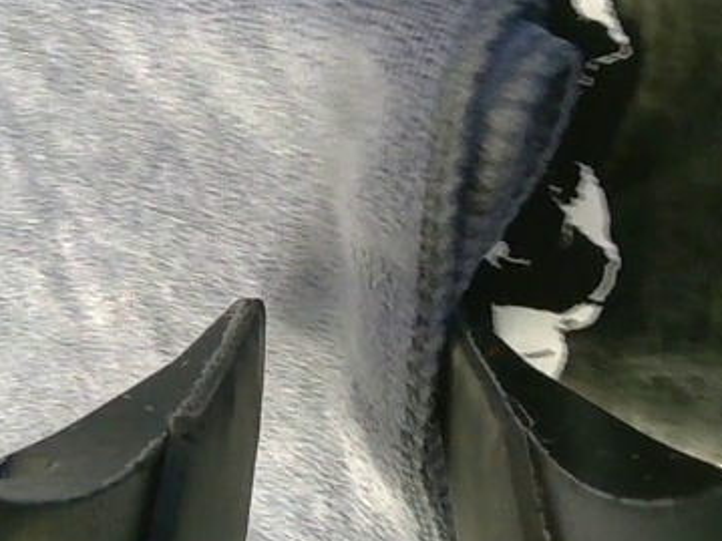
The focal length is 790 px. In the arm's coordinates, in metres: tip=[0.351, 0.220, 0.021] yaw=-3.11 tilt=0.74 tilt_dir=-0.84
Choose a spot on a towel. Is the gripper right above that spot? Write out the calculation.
Towel: pixel (31, 123)
Going straight down, the gripper lands at: (348, 320)
Gap right in the picture ≈ -0.081 m
Gap up in the picture ≈ 0.031 m
Picture right, in the arm's axes = (cos(yaw), sin(yaw)) = (cos(-3.11), sin(-3.11)) = (-1.000, -0.032)
Picture up, in the arm's axes = (-sin(yaw), cos(yaw)) = (0.032, -1.000)
Move = gap right × picture right + gap up × picture up = -0.081 × (-1.000, -0.032) + 0.031 × (0.032, -1.000) = (0.082, -0.028) m
New position = tip + move = (0.351, 0.220) + (0.082, -0.028) = (0.433, 0.192) m
Length of the move = √(0.082² + (-0.028)²) = 0.087 m
Lined up (within 0.02 m)? 0.087 ≥ 0.02, so no
